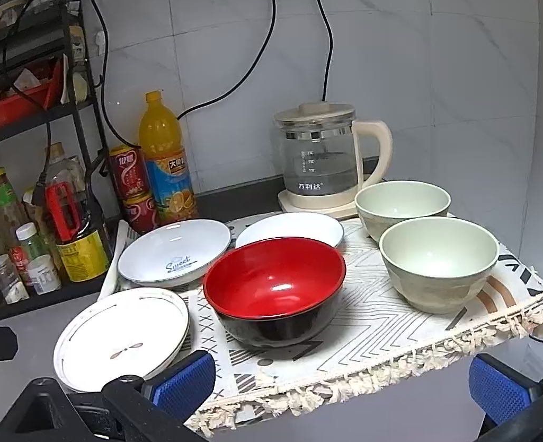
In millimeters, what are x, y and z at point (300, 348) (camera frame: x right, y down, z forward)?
(33, 152, 455)

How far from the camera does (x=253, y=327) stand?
15.80 inches

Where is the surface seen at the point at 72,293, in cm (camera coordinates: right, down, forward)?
(-37.2, 12.1, 65.6)

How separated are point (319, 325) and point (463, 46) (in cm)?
84.6

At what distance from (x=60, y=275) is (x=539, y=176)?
4.359 feet

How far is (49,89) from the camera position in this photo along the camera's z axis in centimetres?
55.4

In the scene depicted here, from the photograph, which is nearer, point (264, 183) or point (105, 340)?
point (105, 340)

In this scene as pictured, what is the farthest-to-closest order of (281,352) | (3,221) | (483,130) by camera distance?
(483,130)
(3,221)
(281,352)

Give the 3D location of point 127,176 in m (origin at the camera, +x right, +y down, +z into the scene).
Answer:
(-0.293, -0.092, 0.760)

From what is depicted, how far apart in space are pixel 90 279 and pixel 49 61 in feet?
1.449

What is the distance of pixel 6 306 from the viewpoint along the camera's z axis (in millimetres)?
633

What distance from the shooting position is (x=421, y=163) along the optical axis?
97.7cm

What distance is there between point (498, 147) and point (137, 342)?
1.062m

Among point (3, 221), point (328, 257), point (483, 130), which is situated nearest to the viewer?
point (328, 257)

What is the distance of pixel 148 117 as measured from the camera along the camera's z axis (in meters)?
0.719

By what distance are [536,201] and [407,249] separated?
865 mm

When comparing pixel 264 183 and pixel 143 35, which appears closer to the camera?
pixel 143 35

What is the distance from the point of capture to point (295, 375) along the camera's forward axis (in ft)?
1.375

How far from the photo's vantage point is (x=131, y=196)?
30.42 inches

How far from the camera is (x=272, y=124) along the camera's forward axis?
85.7 cm

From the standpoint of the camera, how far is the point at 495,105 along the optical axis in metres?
0.956

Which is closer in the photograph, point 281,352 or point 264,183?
point 281,352

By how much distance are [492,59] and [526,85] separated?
0.166 metres
